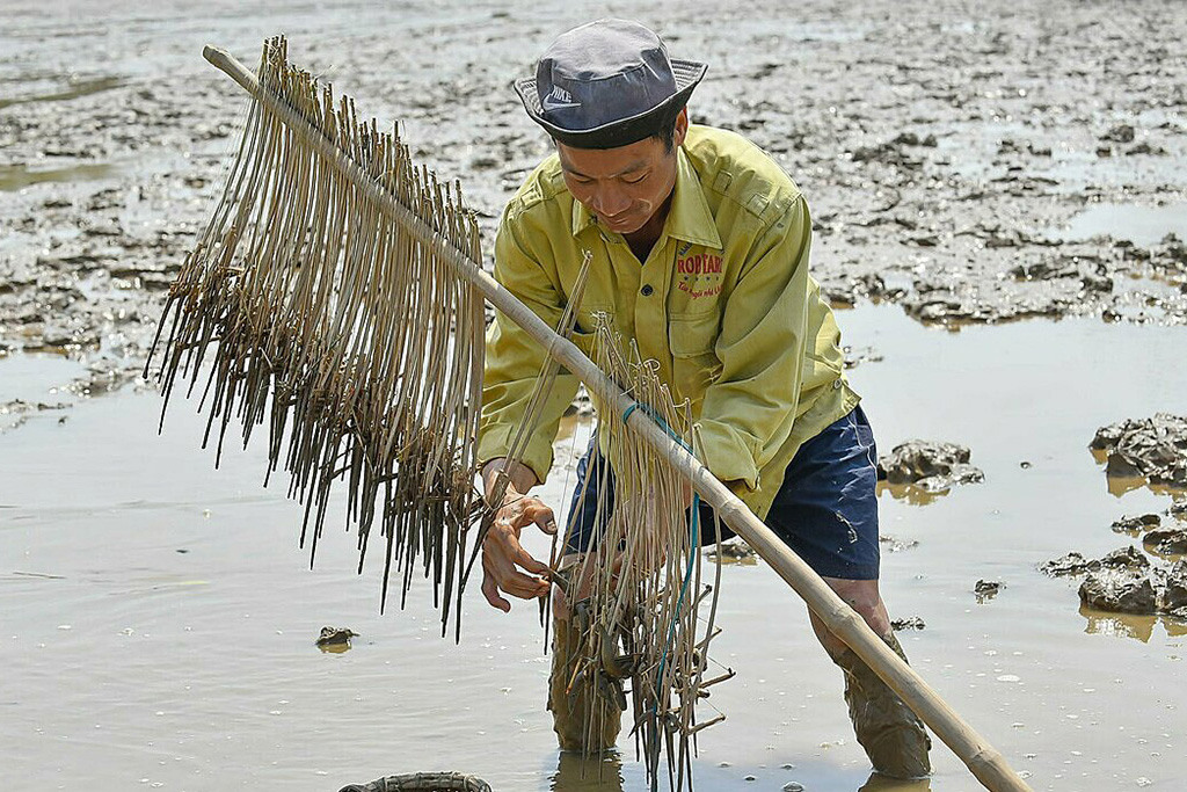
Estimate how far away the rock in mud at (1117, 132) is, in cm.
932.0
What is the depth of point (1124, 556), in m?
4.164
